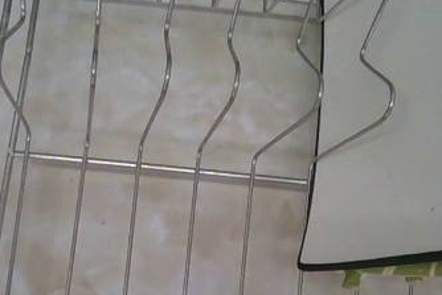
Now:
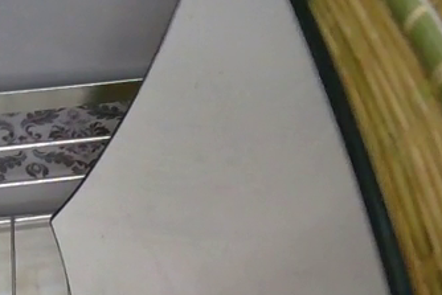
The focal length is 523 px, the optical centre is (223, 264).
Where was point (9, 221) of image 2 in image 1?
out of view
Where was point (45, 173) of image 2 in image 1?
out of view
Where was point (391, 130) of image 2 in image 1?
out of view
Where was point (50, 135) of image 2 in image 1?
out of view
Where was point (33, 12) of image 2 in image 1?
out of view
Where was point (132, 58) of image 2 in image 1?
out of view
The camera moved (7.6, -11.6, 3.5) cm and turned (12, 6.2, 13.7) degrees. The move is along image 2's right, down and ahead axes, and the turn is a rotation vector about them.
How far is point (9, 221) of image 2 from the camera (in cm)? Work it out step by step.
In image 1: out of view, so can't triangulate
Depth by eye ≈ 32.9 cm
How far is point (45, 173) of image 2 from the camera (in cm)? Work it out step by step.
In image 1: out of view, so can't triangulate
Depth by eye ≈ 30.5 cm
